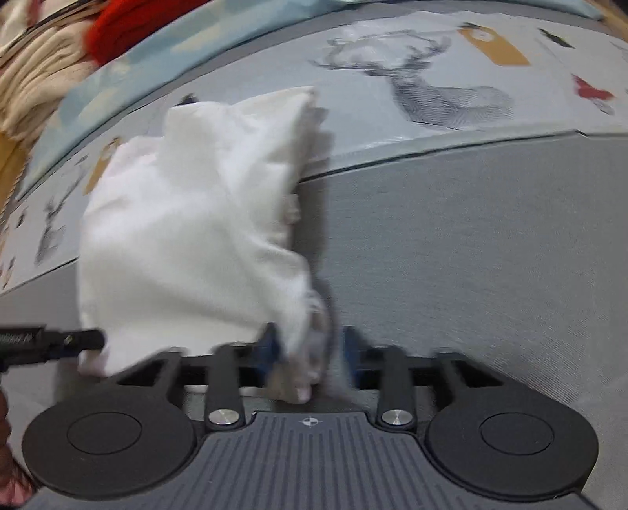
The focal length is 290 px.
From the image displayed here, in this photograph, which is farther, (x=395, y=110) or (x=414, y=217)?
(x=395, y=110)

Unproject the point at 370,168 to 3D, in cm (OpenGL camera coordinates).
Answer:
(4.8, 7.5, -22.4)

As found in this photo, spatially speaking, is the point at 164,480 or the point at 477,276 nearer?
the point at 164,480

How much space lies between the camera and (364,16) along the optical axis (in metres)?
0.36

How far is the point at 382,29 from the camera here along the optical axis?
323mm

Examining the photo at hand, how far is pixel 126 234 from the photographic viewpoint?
192 millimetres

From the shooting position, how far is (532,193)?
17.5 cm

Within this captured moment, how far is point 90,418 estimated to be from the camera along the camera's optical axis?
4.6 centimetres

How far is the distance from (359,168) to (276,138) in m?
0.08

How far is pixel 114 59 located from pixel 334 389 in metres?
0.91

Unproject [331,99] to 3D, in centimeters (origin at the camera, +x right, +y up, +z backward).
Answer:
(2.2, 17.2, -27.6)

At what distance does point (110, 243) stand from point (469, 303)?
0.856 ft

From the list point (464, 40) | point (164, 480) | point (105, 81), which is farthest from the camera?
point (105, 81)

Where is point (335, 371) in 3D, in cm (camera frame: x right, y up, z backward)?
(1.6, -6.6, -17.1)

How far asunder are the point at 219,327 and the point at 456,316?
14.1 centimetres

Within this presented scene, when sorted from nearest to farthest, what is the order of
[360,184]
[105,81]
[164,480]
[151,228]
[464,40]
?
[164,480], [151,228], [360,184], [464,40], [105,81]

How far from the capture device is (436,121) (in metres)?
0.23

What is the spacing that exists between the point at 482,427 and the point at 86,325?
0.951 ft

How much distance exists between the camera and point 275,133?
0.17 m

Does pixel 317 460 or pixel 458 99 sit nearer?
pixel 317 460

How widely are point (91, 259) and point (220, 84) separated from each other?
318mm

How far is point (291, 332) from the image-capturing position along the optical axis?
0.13 meters

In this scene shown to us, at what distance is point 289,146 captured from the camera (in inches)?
6.78
